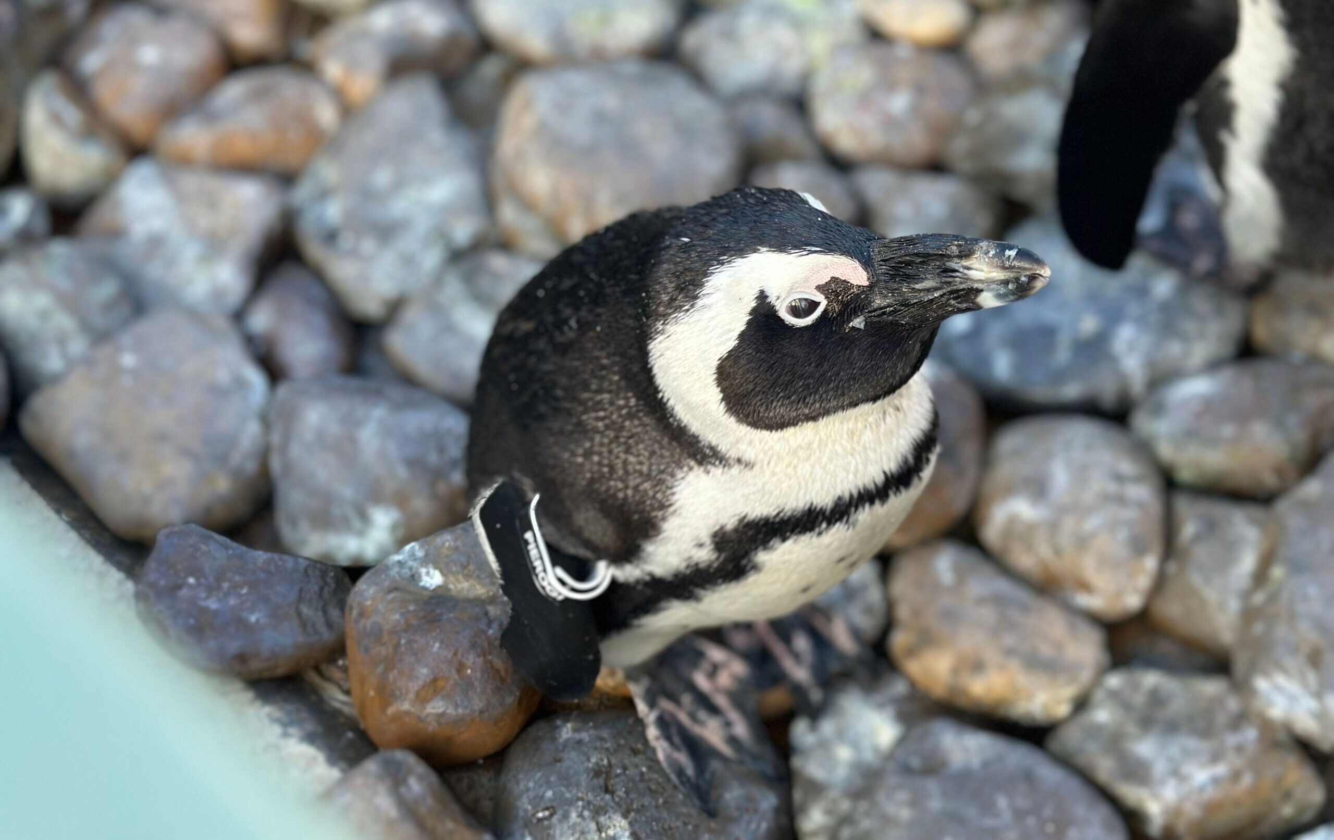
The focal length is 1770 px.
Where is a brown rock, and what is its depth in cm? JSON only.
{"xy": [158, 425], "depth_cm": 85.3}
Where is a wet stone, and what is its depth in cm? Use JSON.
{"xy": [1092, 332], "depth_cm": 113.7}
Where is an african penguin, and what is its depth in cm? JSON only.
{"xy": [725, 403], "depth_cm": 76.8}
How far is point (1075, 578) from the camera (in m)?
1.029
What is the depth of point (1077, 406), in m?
1.126
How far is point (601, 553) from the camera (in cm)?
82.3
